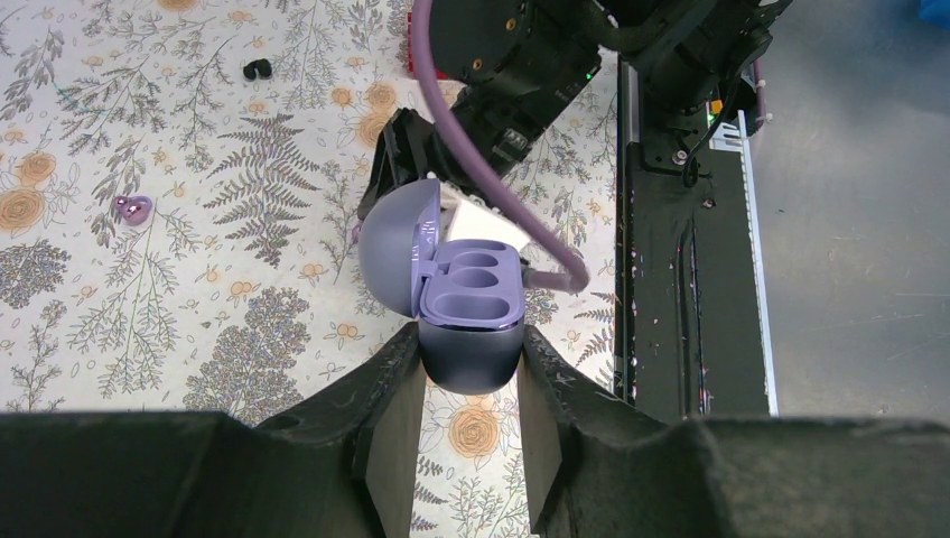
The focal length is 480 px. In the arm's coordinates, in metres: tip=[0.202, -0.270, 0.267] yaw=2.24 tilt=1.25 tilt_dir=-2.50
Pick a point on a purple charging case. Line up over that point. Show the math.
Purple charging case: pixel (449, 285)
Spot straight below the gripper: (470, 334)
Gap right in the image ≈ -0.008 m
Gap up in the image ≈ 0.006 m
Image right, in the arm's axes = (cos(yaw), sin(yaw)) = (cos(2.24), sin(2.24)) = (-0.620, 0.784)
Image up, in the arm's axes = (-sin(yaw), cos(yaw)) = (-0.784, -0.620)
Move = gap right × image right + gap up × image up = -0.008 × (-0.620, 0.784) + 0.006 × (-0.784, -0.620) = (0.000, -0.010) m
Goal = tip + move = (0.202, -0.270) + (0.000, -0.010) = (0.202, -0.280) m
Length of the move = √(0.000² + (-0.010)²) = 0.010 m
Lined up already (within 0.02 m)? 0.010 < 0.02, so yes
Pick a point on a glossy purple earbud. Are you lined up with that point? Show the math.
Glossy purple earbud: pixel (133, 207)
Spot straight below the gripper: (470, 334)
Gap right in the image ≈ -0.271 m
Gap up in the image ≈ 0.162 m
Image right, in the arm's axes = (cos(yaw), sin(yaw)) = (cos(2.24), sin(2.24)) = (-0.620, 0.784)
Image up, in the arm's axes = (-sin(yaw), cos(yaw)) = (-0.784, -0.620)
Move = gap right × image right + gap up × image up = -0.271 × (-0.620, 0.784) + 0.162 × (-0.784, -0.620) = (0.041, -0.313) m
Goal = tip + move = (0.202, -0.270) + (0.041, -0.313) = (0.243, -0.583) m
Length of the move = √(0.041² + (-0.313)²) = 0.316 m
Lined up (within 0.02 m)? 0.316 ≥ 0.02, so no
